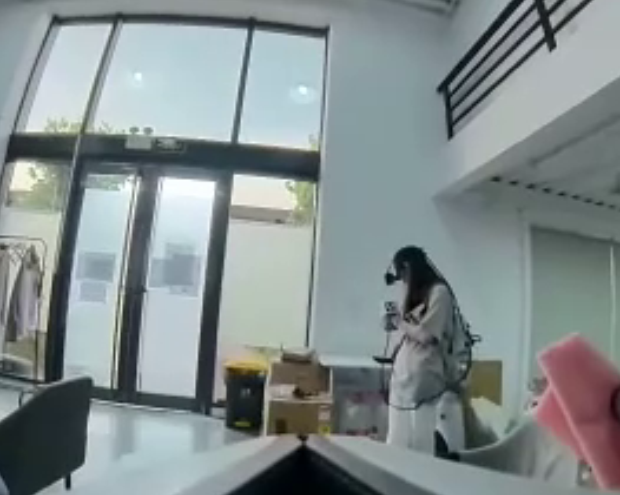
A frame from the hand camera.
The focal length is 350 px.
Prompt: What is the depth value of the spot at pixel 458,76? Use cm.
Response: 333.7 cm

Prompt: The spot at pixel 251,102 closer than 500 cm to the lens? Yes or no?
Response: yes

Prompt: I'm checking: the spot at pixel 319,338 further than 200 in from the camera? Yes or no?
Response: no

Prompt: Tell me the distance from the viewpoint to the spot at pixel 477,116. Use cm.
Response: 275.4 cm

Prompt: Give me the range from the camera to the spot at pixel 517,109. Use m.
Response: 2.290 m

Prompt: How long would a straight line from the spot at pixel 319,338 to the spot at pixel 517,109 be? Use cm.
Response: 241.6 cm

